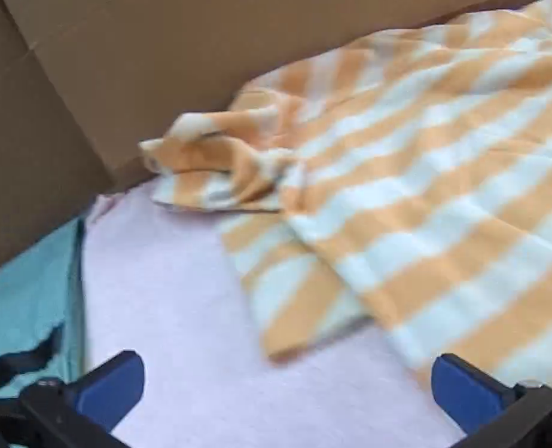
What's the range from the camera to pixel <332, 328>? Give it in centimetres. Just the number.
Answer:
20.7
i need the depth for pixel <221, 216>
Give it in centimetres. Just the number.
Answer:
30.4
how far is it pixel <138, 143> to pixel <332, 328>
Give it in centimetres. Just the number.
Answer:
27.2
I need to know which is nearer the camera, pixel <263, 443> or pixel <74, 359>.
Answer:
pixel <263, 443>
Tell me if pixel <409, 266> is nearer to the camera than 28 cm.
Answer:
yep
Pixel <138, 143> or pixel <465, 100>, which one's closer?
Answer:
pixel <465, 100>
